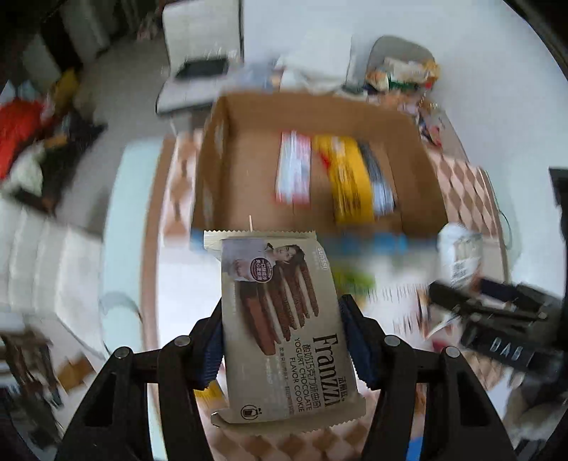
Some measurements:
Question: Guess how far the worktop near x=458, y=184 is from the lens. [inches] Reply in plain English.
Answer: Its depth is about 15.7 in.

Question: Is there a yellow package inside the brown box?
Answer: Yes, there is.

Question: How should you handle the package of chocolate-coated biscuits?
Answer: Hold it gently and avoid squeezing it, so the biscuits inside don't break.

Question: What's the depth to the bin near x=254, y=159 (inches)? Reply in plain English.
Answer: Its depth is about 13.5 in.

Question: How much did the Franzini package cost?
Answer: I can't tell what it cost from the photo.

